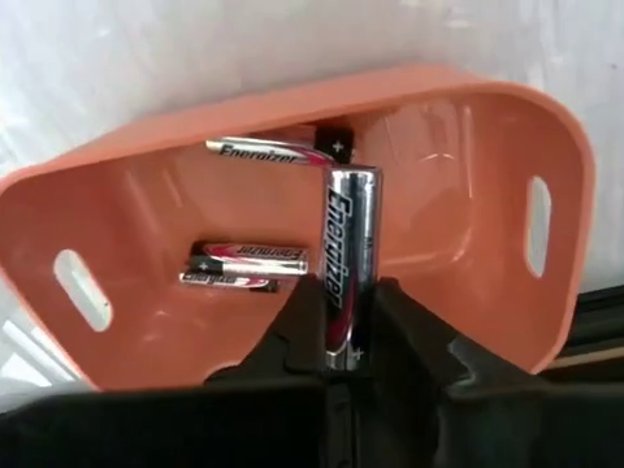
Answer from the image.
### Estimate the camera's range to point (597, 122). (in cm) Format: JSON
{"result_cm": 15}

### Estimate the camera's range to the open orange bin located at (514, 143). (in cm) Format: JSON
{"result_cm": 14}

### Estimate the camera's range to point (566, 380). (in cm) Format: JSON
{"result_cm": 22}

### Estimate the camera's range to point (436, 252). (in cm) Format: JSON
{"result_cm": 18}

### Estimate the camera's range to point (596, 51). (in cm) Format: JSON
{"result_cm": 14}

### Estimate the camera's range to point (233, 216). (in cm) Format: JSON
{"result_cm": 18}

